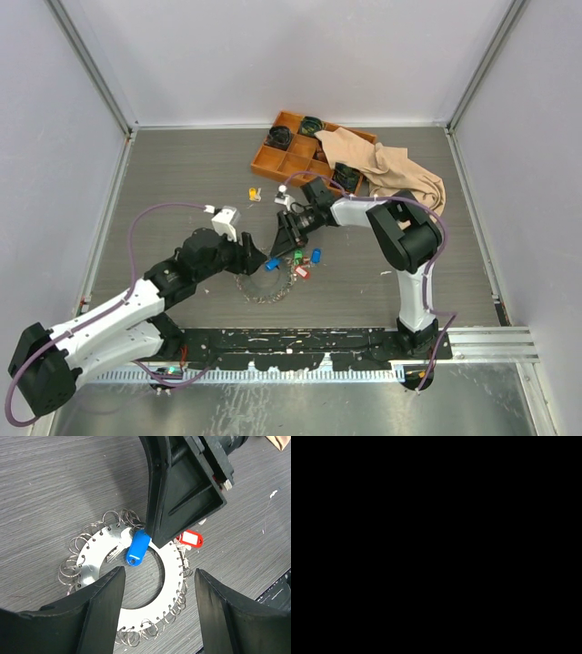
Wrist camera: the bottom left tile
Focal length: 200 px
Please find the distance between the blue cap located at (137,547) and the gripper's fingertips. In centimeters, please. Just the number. 10.7
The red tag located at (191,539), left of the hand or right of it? right
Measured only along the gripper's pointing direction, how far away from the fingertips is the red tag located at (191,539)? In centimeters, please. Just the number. 12.0
